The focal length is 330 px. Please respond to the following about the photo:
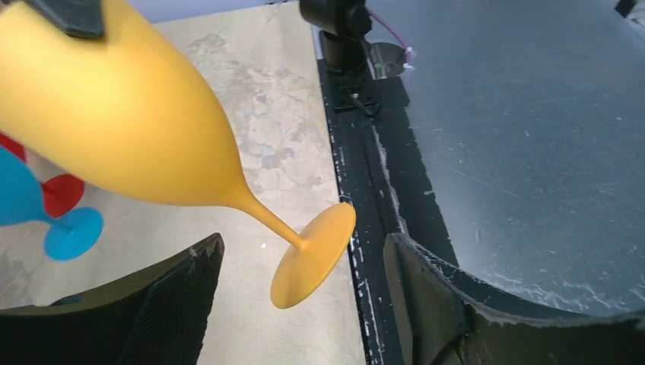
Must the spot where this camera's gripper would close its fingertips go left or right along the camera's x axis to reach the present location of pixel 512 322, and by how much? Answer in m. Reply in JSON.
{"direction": "right", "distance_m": 0.040}

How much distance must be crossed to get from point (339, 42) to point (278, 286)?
0.378 m

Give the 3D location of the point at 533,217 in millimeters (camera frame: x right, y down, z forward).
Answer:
(234, 36, 368)

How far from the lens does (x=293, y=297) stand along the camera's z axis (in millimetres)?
173

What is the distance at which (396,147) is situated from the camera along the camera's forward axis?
437mm

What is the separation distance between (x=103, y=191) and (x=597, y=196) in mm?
632

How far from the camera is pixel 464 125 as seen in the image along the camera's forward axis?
44.5cm

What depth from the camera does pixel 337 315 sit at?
339mm

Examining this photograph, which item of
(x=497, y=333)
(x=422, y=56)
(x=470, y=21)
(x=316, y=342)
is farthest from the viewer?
(x=470, y=21)

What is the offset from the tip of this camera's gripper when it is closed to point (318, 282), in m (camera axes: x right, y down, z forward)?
(0.003, 0.024, 0.016)

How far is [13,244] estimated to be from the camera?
1.376 ft

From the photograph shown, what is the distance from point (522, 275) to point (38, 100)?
39.9 centimetres

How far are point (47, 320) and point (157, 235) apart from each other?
1.287ft

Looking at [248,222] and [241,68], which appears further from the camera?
[241,68]

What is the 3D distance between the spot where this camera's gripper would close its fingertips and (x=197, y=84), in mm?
92

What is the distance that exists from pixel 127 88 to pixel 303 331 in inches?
11.12

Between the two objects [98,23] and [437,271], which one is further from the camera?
[98,23]

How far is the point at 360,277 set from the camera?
1.164 feet

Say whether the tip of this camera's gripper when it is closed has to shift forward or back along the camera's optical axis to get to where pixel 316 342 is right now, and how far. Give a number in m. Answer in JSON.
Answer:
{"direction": "forward", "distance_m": 0.179}

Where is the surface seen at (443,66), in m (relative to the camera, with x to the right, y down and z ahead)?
(0.183, -0.187, 0.511)

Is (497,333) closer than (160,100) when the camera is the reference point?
Yes

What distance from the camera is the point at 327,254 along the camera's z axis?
0.174 m

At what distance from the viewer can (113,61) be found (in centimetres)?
12.9

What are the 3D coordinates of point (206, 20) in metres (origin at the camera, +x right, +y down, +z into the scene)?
(-0.246, -0.337, 0.660)

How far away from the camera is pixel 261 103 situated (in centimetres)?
51.6

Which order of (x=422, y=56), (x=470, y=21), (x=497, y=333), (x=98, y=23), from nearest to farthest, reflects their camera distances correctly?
(x=497, y=333), (x=98, y=23), (x=422, y=56), (x=470, y=21)

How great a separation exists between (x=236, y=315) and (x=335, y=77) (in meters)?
0.364
